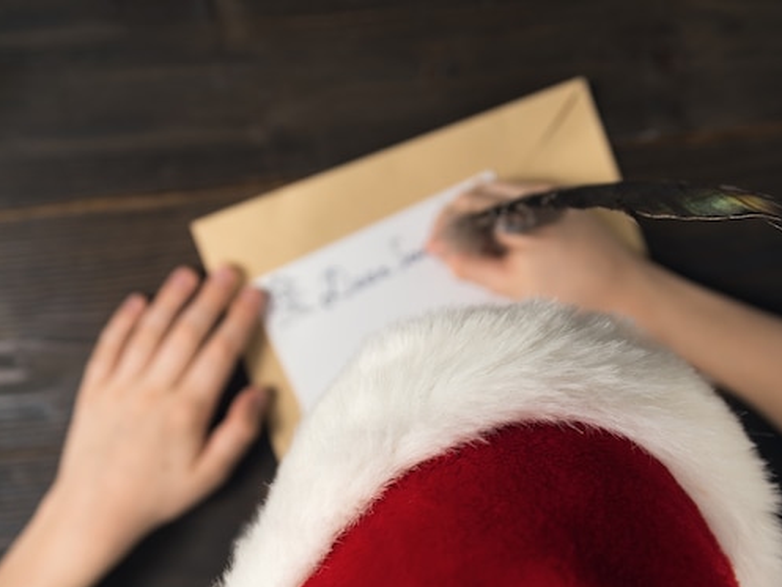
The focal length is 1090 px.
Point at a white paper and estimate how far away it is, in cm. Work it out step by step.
Location: (359, 291)
Endpoints: (277, 351), (491, 178)
Size in pixels = √((491 - 277)² + (351 - 178)²) = 275 px
Real size ≈ 15.4 cm
Distance = focal length · real size / size in pixels = 1090 · 15.4 / 275 = 61.0 cm
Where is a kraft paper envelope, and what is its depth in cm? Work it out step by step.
Location: (397, 186)
Endpoints: (208, 268), (595, 110)
Size in pixels = √((595 - 208)² + (268 - 110)²) = 418 px
Real size ≈ 23.6 cm
Distance = focal length · real size / size in pixels = 1090 · 23.6 / 418 = 61.5 cm
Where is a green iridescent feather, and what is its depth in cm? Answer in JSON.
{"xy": [660, 206], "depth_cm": 47.2}
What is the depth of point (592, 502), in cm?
37.1
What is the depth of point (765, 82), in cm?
64.2
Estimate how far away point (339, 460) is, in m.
0.394
